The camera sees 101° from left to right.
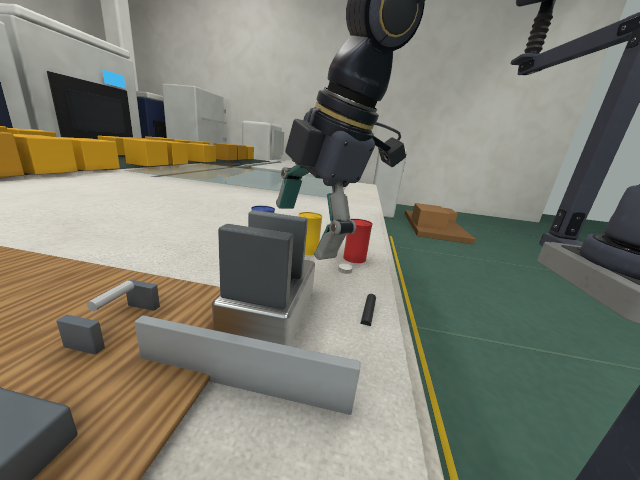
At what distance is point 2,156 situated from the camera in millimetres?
1208

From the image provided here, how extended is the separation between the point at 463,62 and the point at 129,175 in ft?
19.624

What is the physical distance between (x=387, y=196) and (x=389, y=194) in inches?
1.82

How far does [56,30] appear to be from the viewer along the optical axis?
10.778 ft

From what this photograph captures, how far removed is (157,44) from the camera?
586.3 cm

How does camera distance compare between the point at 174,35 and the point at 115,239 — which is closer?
the point at 115,239

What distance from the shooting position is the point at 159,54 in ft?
19.432

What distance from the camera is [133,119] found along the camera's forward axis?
4.529 m

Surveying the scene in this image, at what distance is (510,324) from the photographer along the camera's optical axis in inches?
75.52

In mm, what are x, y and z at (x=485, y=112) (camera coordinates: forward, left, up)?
(5211, -3284, 2530)

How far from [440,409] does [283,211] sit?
1163 millimetres

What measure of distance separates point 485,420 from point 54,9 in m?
8.138

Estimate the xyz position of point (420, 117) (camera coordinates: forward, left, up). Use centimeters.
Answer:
(543.2, -207.9, 253.4)

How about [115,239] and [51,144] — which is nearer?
[115,239]

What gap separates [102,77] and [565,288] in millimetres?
6513

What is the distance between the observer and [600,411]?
50.75 inches

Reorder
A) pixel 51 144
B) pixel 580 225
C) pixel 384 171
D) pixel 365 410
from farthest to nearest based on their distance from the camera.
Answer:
pixel 384 171 > pixel 51 144 > pixel 580 225 > pixel 365 410

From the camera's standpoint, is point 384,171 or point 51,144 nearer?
point 51,144

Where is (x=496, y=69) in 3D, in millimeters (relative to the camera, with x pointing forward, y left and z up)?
(4966, -3338, 3224)

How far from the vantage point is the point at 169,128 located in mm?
5242

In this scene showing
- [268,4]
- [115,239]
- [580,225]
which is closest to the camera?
[580,225]

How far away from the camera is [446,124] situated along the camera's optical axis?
5.392 metres

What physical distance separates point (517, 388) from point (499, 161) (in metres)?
5.434
